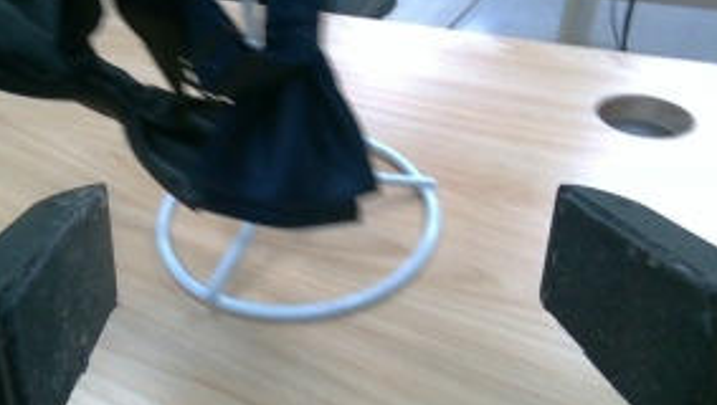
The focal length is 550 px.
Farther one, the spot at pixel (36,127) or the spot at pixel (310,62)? the spot at pixel (36,127)
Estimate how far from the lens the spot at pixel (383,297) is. 22.9 cm
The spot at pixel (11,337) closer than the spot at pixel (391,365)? yes
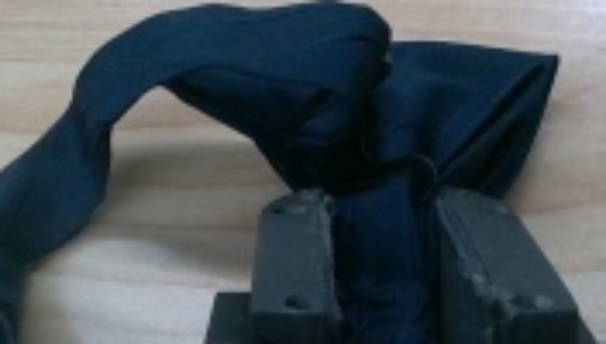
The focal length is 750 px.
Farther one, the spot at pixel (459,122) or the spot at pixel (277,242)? the spot at pixel (459,122)
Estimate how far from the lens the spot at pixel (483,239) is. 8.5 cm
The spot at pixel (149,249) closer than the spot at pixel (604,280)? no
